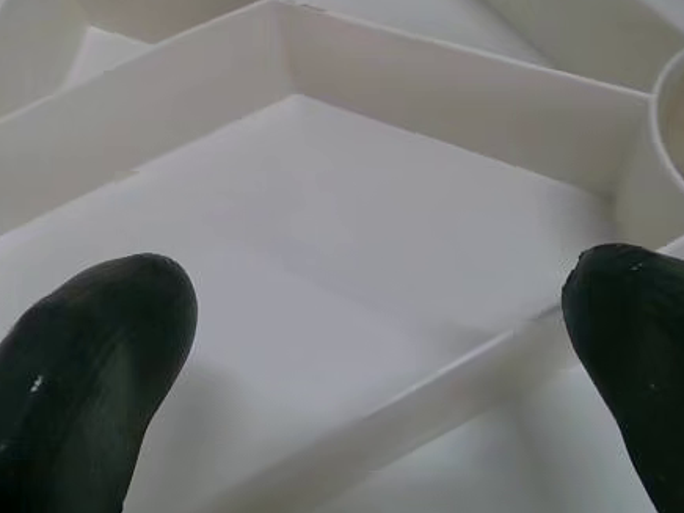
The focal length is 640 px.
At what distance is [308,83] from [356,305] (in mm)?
70

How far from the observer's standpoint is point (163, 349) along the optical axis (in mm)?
85

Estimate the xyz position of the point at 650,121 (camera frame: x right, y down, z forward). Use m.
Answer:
(0.063, -0.028, 0.131)

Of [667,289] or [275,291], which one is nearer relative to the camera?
[667,289]

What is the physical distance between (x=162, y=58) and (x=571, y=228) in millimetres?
108

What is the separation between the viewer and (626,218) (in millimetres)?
143

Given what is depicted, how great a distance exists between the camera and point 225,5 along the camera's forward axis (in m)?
0.18

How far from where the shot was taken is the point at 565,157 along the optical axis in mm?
150

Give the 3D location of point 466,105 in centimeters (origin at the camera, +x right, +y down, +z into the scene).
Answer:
(3.0, -3.7, 15.6)

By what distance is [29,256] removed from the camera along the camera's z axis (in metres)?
0.16

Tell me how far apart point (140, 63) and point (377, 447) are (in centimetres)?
10.9

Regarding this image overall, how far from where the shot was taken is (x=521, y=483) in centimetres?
11.5

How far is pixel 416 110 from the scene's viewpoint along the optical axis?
0.538ft

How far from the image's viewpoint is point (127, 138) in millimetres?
167

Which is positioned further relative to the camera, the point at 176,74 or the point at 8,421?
the point at 176,74

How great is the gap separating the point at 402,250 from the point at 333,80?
54 mm

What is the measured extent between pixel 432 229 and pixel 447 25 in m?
0.07

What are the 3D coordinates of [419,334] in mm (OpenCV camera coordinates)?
(16, 16, 133)

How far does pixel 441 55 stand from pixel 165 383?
0.10 metres

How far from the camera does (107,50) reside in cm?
19.7
